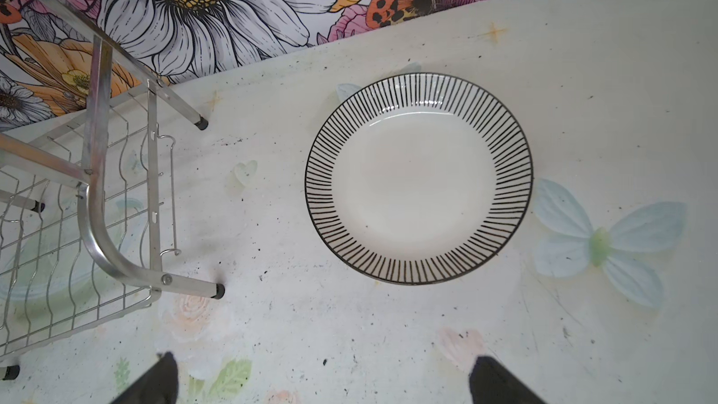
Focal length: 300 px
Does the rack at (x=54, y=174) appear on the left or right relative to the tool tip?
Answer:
With the gripper as reference, the rack at (x=54, y=174) sits to the left.
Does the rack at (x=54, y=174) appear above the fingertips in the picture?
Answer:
Yes.
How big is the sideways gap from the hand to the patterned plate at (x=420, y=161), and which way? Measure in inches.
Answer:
With respect to the gripper tips, the lateral displacement of the patterned plate at (x=420, y=161) is 4.1 in to the right.
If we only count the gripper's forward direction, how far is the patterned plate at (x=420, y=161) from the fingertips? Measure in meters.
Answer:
The remaining forward travel before the fingers are even with the patterned plate at (x=420, y=161) is 0.238 m.
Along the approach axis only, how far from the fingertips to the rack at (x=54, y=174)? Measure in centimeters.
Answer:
The approach-axis offset between the TCP and the rack at (x=54, y=174) is 14.2 cm.
